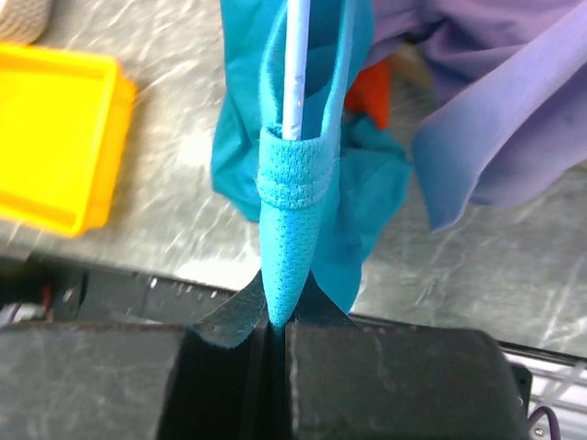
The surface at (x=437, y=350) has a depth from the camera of 0.03 meters.
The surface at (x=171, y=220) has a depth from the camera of 0.52 meters.
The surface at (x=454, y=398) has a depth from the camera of 0.03 meters.
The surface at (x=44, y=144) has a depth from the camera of 0.58 meters.
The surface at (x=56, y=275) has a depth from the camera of 0.57 meters.
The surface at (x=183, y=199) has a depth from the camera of 0.52 meters.
